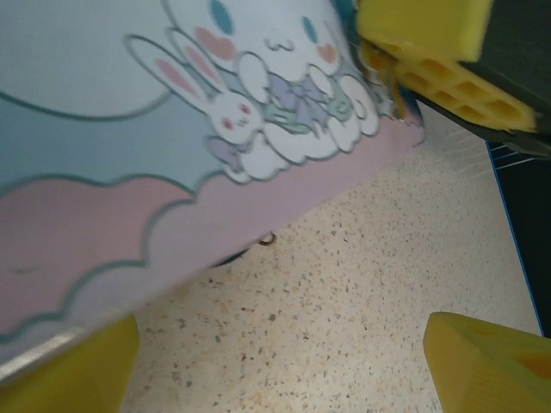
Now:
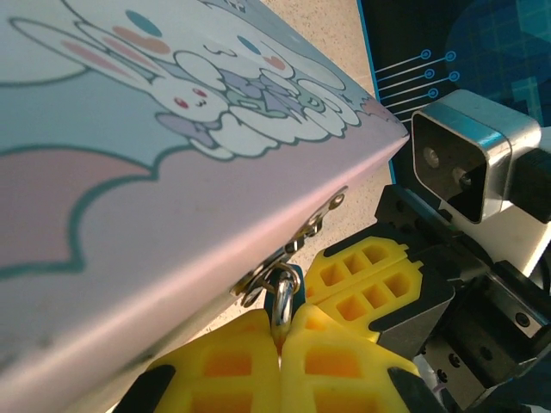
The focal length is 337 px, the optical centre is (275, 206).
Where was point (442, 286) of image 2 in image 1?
out of view
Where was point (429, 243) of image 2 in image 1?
out of view
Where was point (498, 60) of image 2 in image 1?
out of view
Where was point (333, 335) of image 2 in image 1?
moved
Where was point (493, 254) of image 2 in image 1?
out of view
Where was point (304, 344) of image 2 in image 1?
moved
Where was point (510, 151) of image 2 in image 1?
out of view
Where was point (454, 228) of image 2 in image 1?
out of view
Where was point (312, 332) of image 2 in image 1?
moved
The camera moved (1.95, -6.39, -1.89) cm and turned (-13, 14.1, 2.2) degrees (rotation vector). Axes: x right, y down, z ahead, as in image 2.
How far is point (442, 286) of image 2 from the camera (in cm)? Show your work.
Same point in image 1: out of view, so can't triangulate
Estimated depth ≈ 14.2 cm
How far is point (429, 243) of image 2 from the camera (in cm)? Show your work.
Same point in image 1: out of view, so can't triangulate
Estimated depth ≈ 16.5 cm
